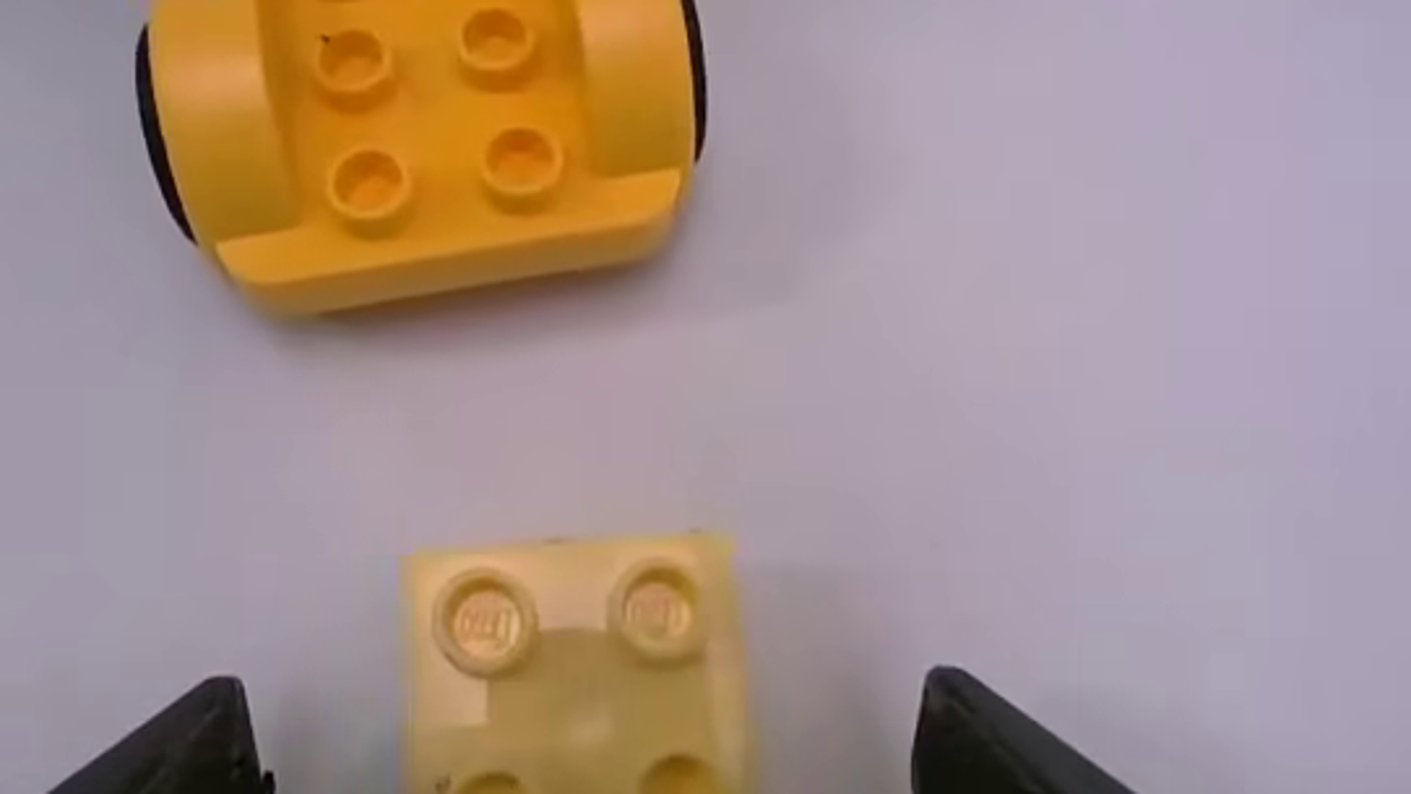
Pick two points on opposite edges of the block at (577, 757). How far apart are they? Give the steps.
True size ≈ 3.0 cm
Edge pixels: (408, 764), (754, 751)
Apparent size = √((754 − 408)² + (764 − 751)²) = 346 px
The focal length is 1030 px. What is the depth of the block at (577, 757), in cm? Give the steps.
Distance = focal length × true size ÷ apparent size = 1030 × 3.0 ÷ 346 = 8.9 cm
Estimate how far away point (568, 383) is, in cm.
12.4
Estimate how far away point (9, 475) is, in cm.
11.9
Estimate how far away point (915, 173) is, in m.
0.14
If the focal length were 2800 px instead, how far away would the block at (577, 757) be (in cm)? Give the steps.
Distance = focal length × true size ÷ apparent size = 2800 × 3.0 ÷ 346 = 24.3 cm
